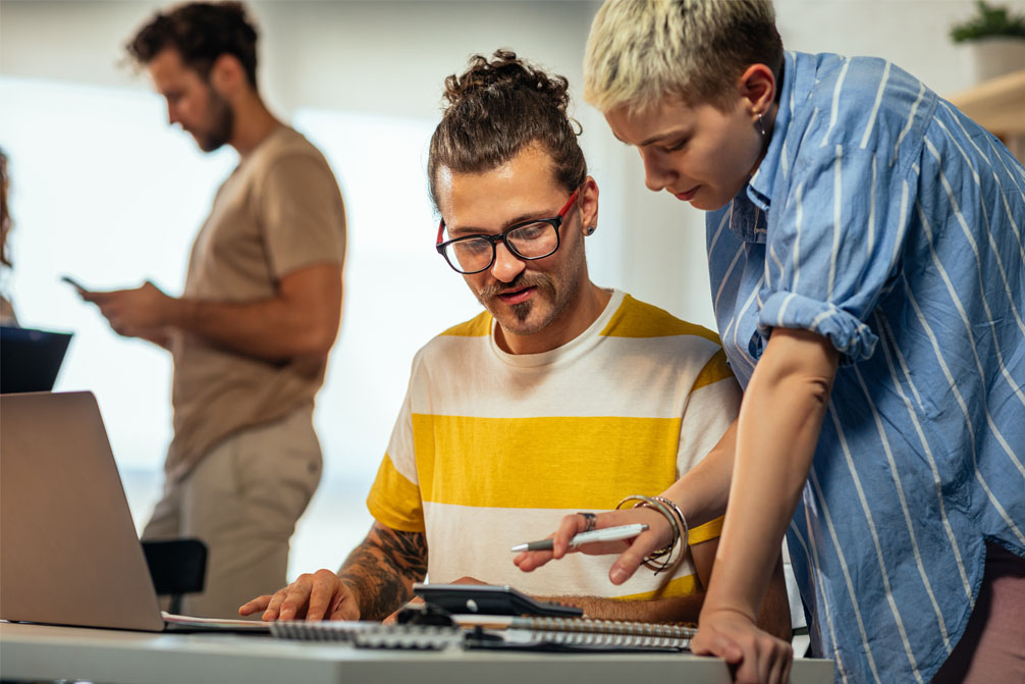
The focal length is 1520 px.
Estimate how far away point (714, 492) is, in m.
1.510
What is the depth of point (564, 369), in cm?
175.5
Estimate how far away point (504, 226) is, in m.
1.664
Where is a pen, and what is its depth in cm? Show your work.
Position in the image: (587, 537)
Endpoints: (510, 549), (647, 528)
Span in the image = sqrt((647 - 510)^2 + (549 - 528)^2) = 139 px
True span ≈ 11.9 cm
Distance from the camera = focal length * true span / span in the image = 1520 * 11.9 / 139 = 130.1 cm
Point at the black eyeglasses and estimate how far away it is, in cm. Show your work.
Position in the image: (513, 238)
Endpoints: (445, 259), (579, 195)
Span in the image = sqrt((579 - 445)^2 + (259 - 195)^2) = 148 px
True span ≈ 16.4 cm
Distance from the camera = focal length * true span / span in the image = 1520 * 16.4 / 148 = 168.4 cm
